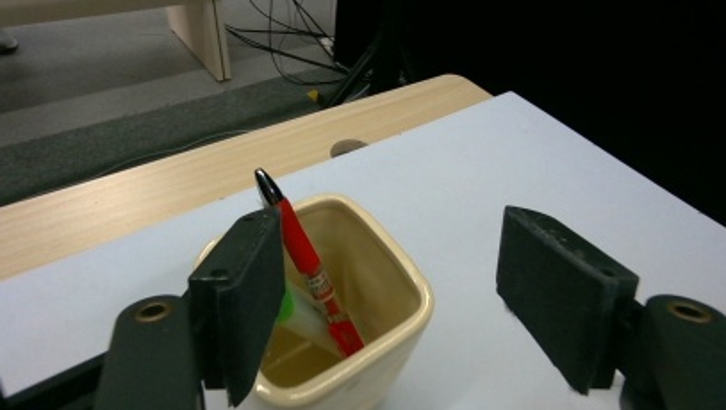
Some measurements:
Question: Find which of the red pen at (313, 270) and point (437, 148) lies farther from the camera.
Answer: point (437, 148)

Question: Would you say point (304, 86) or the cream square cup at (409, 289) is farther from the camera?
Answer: point (304, 86)

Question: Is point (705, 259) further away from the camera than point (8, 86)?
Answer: no

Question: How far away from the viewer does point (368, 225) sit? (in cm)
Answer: 18.5

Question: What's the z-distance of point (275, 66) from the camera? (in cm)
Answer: 177.3

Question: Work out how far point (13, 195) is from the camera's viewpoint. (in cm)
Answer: 113.3

